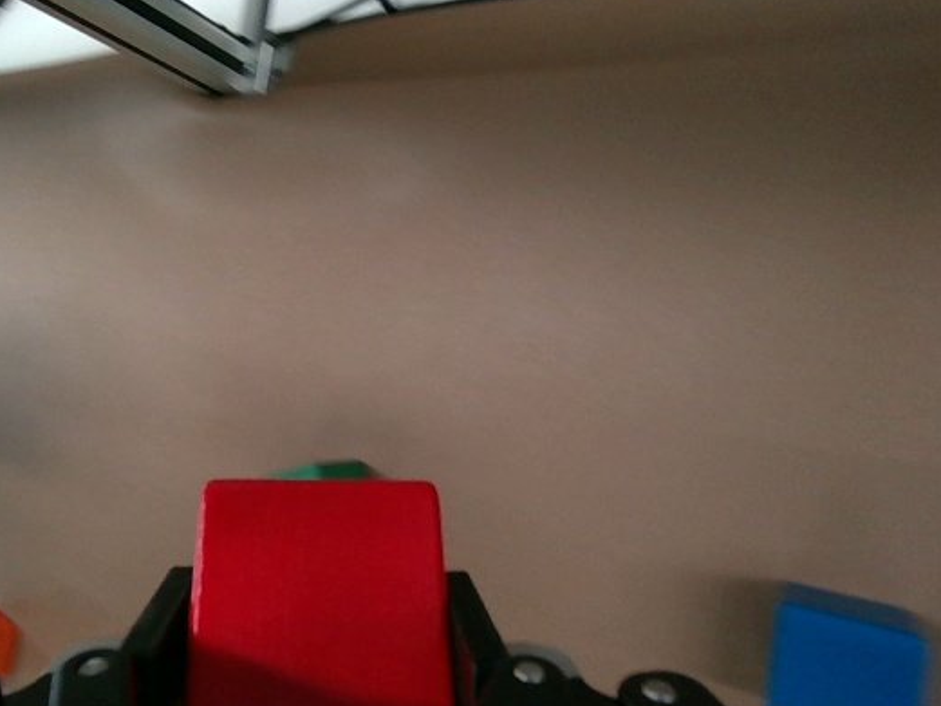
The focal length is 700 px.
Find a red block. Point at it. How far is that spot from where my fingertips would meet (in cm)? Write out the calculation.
Where the fingertips would meet: pixel (327, 607), depth ≈ 16.4 cm
Red block: pixel (318, 649), depth ≈ 13.4 cm
Forward = object depth − fingertip depth = 13.4 − 16.4 = -3.0 cm
Right of the fingertips ≈ 0.0 cm
Down from the fingertips ≈ -0.3 cm
Straight-line distance = √(forward² + right² + down²) = √((-3.0)² + 0.0² + (-0.3)²) = 3.0 cm
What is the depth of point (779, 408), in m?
0.337
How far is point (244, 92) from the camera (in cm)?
55.9
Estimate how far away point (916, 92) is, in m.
0.317
